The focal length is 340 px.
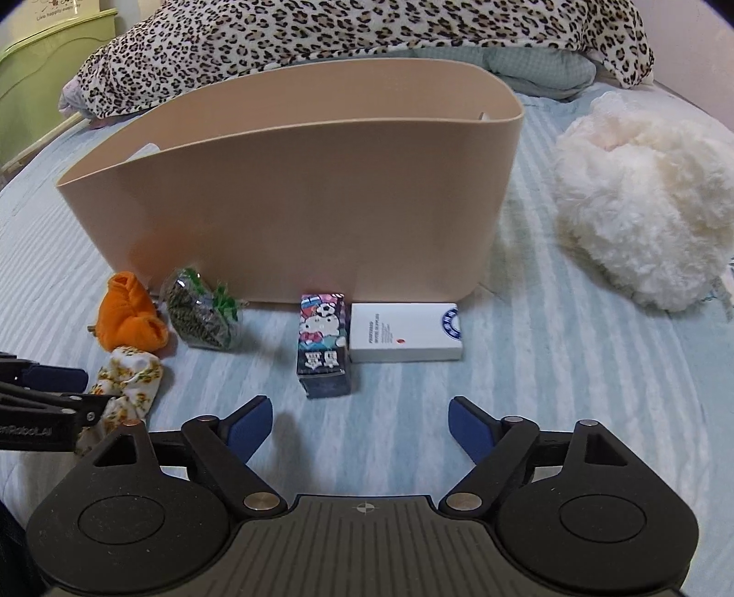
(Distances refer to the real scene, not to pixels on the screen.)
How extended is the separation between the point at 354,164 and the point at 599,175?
0.533 ft

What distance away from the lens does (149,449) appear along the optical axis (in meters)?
0.068

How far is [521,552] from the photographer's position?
1.65 inches

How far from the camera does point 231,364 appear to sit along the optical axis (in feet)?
0.612

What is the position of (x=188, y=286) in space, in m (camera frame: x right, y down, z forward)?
(-0.089, -0.018, 0.158)

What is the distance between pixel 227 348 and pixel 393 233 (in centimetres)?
11.2

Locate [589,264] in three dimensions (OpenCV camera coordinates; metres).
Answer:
(0.172, -0.044, 0.219)

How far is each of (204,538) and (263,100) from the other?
0.338 m

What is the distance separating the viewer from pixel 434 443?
0.155 meters

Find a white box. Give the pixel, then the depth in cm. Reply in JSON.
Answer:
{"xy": [404, 332], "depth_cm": 17.8}

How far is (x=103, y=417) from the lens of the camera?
142mm

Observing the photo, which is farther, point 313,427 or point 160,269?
point 160,269

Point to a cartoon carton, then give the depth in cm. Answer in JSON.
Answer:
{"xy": [323, 348], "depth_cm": 16.4}

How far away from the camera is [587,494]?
2.05 inches

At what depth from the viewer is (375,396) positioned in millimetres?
172

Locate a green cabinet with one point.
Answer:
[41, 69]

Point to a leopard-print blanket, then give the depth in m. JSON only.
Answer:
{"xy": [344, 32], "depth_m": 0.472}

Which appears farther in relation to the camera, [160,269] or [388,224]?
[160,269]

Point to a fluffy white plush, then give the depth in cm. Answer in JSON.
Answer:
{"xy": [642, 215], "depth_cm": 15.8}

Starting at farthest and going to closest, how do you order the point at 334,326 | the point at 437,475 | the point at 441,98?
the point at 441,98 → the point at 334,326 → the point at 437,475

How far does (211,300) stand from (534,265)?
0.681 feet

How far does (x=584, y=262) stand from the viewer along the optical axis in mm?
221
